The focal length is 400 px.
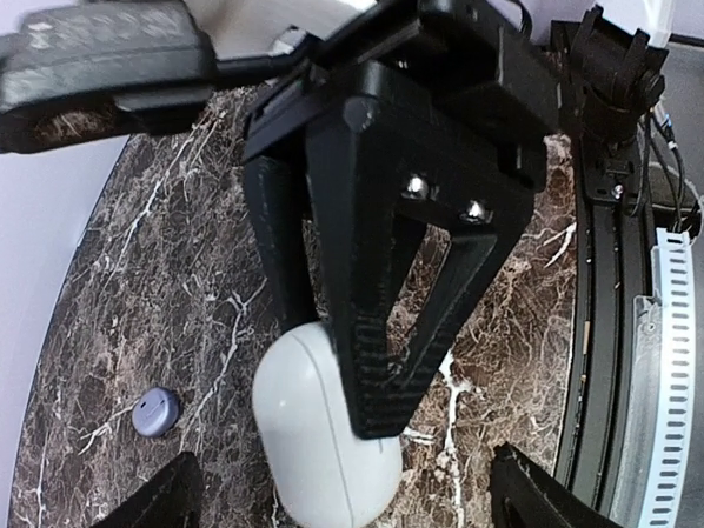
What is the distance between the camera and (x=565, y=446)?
28.2 centimetres

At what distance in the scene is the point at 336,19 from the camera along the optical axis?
8.3 centimetres

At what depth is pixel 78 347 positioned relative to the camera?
47.9 cm

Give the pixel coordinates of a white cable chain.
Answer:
(666, 366)

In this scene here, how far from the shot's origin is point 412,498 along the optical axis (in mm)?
303

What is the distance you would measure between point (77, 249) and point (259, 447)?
18.44 inches

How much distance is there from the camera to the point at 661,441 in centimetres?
25.2

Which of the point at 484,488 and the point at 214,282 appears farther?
the point at 214,282

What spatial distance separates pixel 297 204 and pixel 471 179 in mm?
50

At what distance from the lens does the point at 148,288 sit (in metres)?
0.478

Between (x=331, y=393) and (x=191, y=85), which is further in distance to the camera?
(x=331, y=393)

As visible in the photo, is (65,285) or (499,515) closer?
(499,515)

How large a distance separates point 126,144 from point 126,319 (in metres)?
0.366

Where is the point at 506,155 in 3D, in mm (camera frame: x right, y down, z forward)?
(40, -28, 97)

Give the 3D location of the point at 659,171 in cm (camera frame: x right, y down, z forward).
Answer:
(33.1, -9.8, 33.9)

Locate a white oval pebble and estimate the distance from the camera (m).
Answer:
(314,448), 0.094 m

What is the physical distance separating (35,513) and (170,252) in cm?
46.7

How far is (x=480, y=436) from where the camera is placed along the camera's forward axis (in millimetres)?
308

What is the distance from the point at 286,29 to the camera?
87 millimetres
